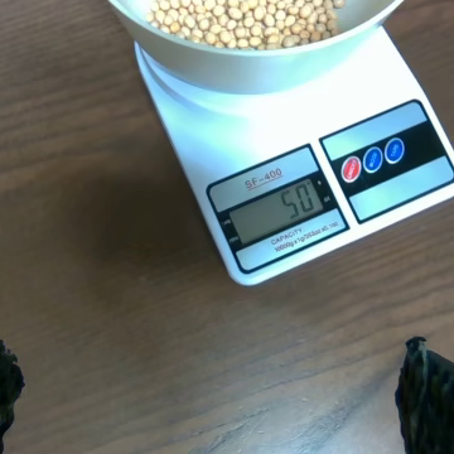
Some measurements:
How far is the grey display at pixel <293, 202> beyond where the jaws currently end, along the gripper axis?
Approximately 14.7 centimetres

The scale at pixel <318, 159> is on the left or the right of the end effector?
Right

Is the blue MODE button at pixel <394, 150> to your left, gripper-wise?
No

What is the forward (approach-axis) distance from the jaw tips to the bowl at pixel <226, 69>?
Approximately 11.8 centimetres

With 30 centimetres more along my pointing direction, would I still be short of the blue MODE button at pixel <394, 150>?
No

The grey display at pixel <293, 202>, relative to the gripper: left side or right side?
Right

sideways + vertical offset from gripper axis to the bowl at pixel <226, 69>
Right: 0.7 centimetres, up: 5.6 centimetres

